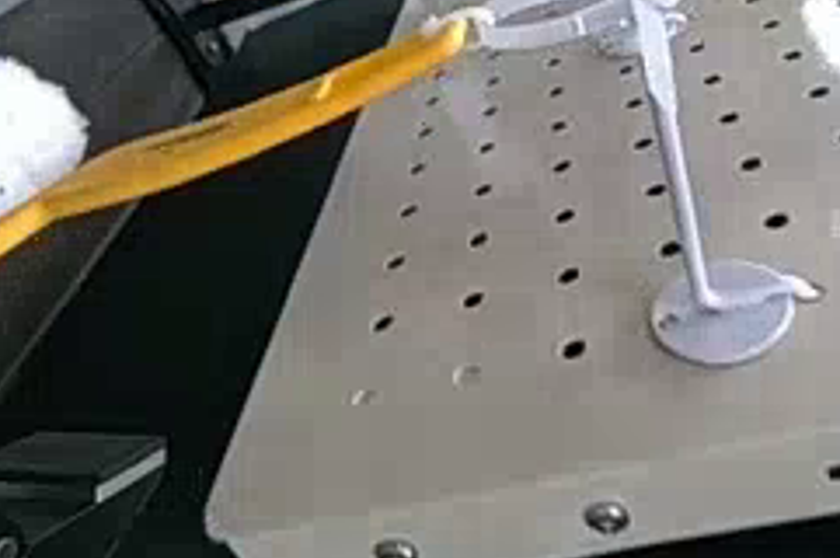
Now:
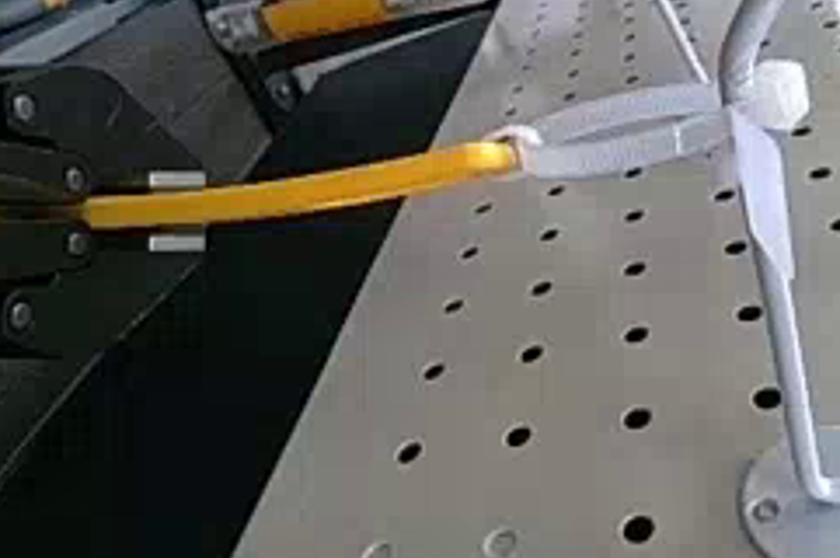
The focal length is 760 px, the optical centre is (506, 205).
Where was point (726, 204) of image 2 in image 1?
[635, 109]
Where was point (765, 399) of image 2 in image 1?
[667, 249]
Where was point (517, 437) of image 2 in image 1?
[472, 300]
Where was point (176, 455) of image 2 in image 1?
[151, 383]
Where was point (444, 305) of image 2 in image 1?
[400, 211]
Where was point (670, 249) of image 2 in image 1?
[590, 150]
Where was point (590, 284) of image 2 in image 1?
[524, 183]
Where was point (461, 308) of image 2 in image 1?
[415, 212]
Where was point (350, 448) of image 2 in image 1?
[330, 327]
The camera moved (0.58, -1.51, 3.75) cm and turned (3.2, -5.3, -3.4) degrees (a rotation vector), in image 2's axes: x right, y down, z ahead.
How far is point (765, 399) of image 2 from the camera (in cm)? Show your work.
Same point in image 1: (667, 249)
Lens distortion: small
Without the rotation = (667, 249) rotated by (-3.2, 5.3, 3.4) degrees = (739, 305)
Disparity in y = 305 − 399 = -94 px
Pixels from centre = 305 − 205 = 100 px
Depth = (focal length × move down − pixels from centre × move ahead) / disparity = (760 × (-1.51) − 100 × 3.75) / (-94) = (-1147.6 − 375) / (-94) = -1522.6 / (-94) = 16.2 cm
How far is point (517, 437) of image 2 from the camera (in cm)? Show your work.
Same point in image 1: (472, 300)
Lens distortion: small
Without the rotation = (472, 300) rotated by (-3.2, 5.3, 3.4) degrees = (535, 343)
Disparity in y = 343 − 437 = -94 px
Pixels from centre = 343 − 205 = 138 px
Depth = (focal length × move down − pixels from centre × move ahead) / disparity = (760 × (-1.51) − 138 × 3.75) / (-94) = (-1147.6 − 517.5) / (-94) = -1665.1 / (-94) = 17.7 cm
